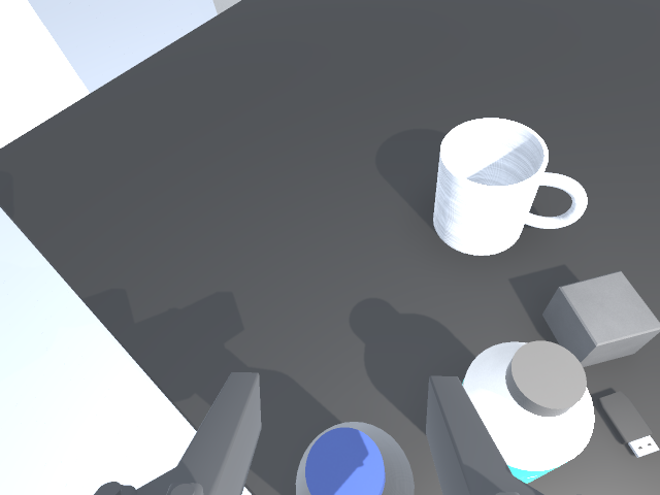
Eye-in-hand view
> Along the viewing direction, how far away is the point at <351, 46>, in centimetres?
Approximately 58.8 cm.
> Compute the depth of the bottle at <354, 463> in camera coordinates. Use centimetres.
Maybe 16.3 cm.
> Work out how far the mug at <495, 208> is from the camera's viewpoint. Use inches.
Estimated at 12.6 in.
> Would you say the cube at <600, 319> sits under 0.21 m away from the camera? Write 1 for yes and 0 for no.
0
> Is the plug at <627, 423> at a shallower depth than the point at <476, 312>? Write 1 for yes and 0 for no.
1
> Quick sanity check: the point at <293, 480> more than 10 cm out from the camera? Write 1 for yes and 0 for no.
1
